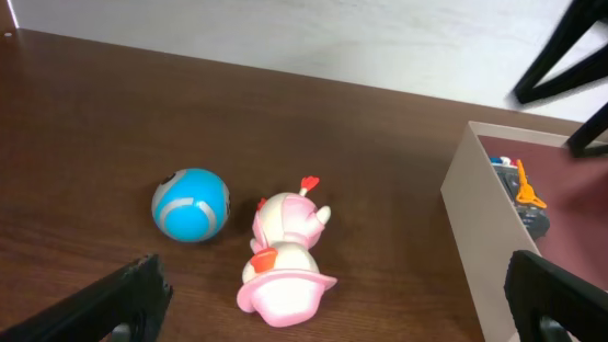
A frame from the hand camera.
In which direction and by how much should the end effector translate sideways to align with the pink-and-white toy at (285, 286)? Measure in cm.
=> 3.5 centimetres to the left
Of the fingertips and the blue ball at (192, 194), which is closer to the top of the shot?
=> The blue ball at (192, 194)
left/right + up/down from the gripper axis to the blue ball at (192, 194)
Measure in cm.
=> 11.1 centimetres to the left, 7.8 centimetres down
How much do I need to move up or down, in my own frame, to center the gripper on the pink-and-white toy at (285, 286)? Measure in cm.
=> 10.9 centimetres down
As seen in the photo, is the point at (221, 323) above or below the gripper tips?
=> Below
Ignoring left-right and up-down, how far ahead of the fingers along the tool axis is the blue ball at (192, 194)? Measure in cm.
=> Approx. 15.2 centimetres
